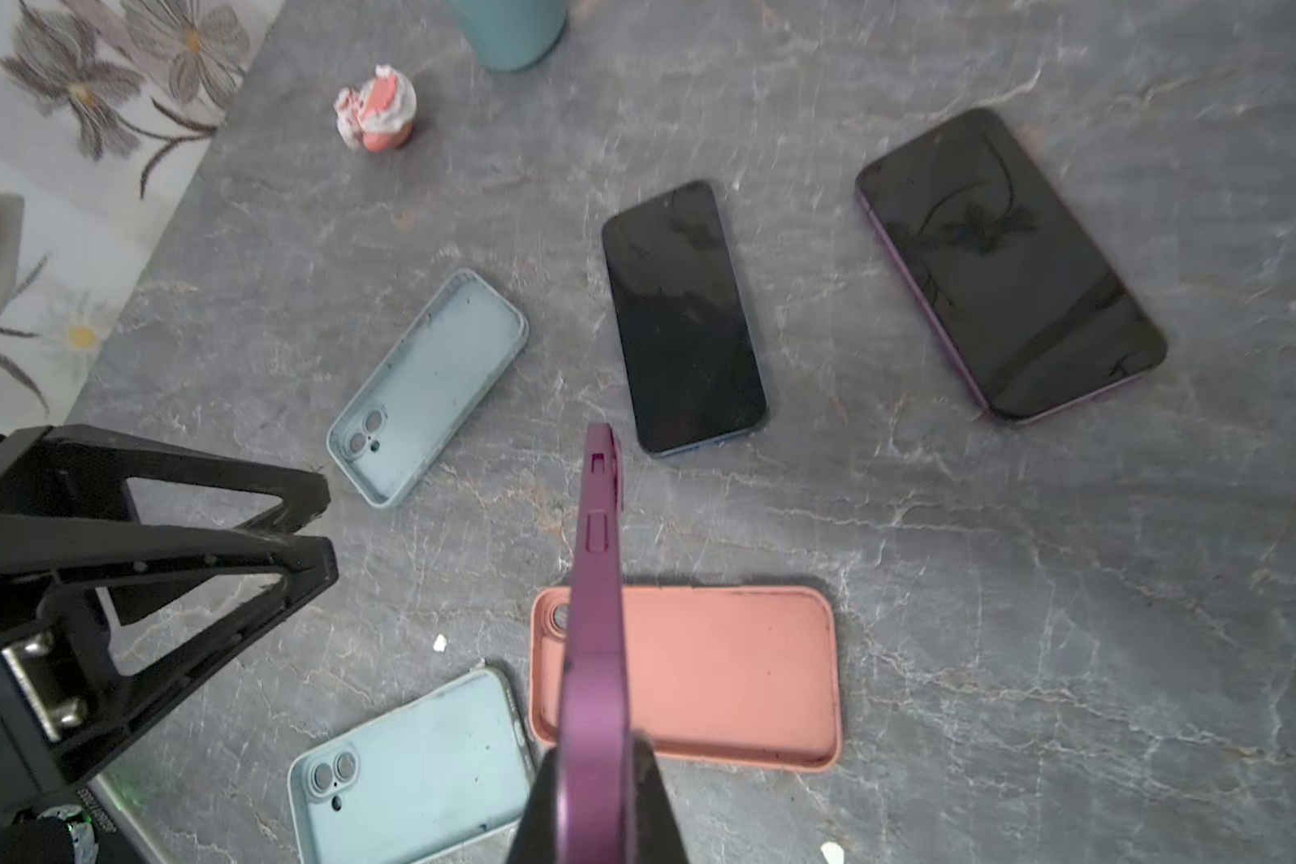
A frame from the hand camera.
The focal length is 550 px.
> the depth at the open pink phone case located at column 708, row 675? In centimetres, please.
26.8 cm
> the depth at the purple phone? In centimetres, please.
8.6 cm
> the depth at the light-blue case located at column 428, row 388? In centimetres, please.
36.6 cm
